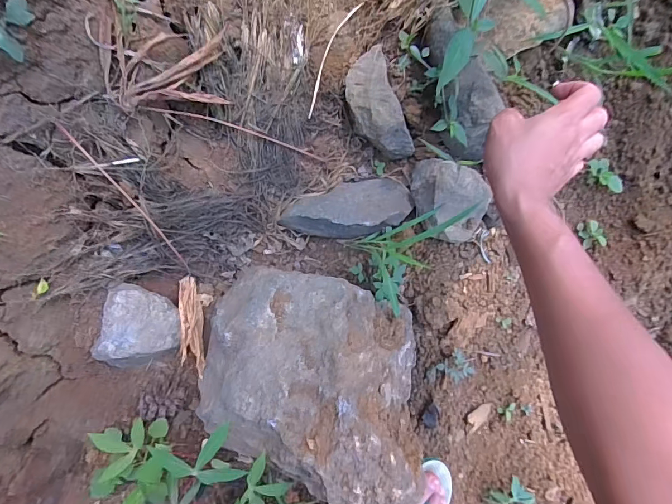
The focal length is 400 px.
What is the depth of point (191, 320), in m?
0.506
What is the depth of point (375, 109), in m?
0.497
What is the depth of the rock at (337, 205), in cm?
54.1
